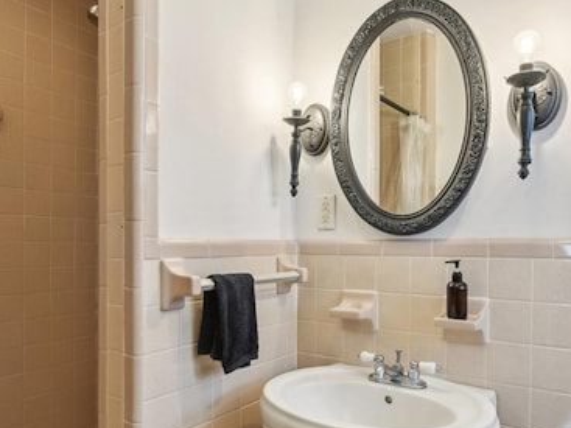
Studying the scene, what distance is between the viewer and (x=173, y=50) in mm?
1218

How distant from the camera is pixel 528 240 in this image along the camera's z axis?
1143 millimetres

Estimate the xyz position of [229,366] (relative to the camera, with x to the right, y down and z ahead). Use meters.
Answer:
(-0.14, 0.40, 1.18)

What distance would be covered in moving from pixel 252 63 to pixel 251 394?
1.02m

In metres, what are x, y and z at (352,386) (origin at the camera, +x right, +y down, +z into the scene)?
(0.19, 0.49, 1.26)

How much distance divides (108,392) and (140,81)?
2.46 ft

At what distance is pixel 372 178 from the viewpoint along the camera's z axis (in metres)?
1.43

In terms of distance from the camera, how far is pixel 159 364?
44.2 inches

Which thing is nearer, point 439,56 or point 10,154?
point 439,56

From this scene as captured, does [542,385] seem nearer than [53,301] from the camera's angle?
Yes

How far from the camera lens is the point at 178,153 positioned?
121 centimetres

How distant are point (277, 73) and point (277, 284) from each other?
699 millimetres

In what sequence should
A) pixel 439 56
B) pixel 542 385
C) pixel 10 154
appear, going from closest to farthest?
1. pixel 542 385
2. pixel 439 56
3. pixel 10 154

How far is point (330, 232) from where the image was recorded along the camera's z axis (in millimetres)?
1523

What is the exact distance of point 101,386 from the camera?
1153mm

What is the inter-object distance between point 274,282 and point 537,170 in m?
0.81

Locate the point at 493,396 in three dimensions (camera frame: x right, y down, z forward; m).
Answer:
(0.55, 0.48, 1.14)

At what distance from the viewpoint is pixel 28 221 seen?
204 centimetres

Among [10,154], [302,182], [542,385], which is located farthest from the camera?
[10,154]

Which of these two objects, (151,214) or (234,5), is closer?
(151,214)

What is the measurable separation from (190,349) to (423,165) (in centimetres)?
84

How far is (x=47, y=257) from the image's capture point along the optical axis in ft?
6.88

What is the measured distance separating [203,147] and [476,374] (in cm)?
98
